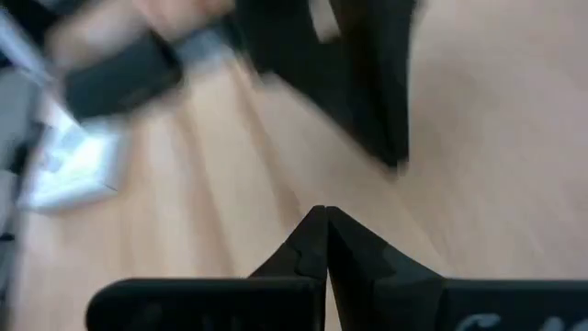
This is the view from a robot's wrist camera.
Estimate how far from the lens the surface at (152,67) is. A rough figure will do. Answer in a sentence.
The z-distance from the camera to the surface at (152,67) is 9 cm.
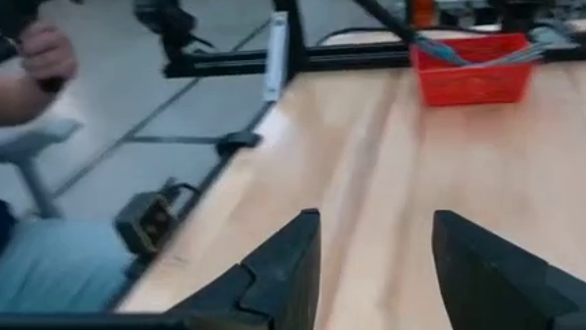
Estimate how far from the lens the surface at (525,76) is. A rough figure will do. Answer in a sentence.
The z-distance from the camera to the surface at (525,76) is 50 cm.
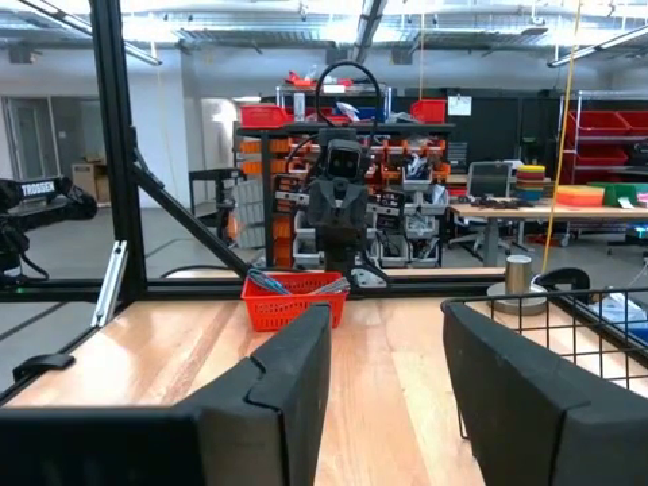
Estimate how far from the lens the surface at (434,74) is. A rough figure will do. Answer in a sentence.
The z-distance from the camera to the surface at (434,74) is 508 cm.
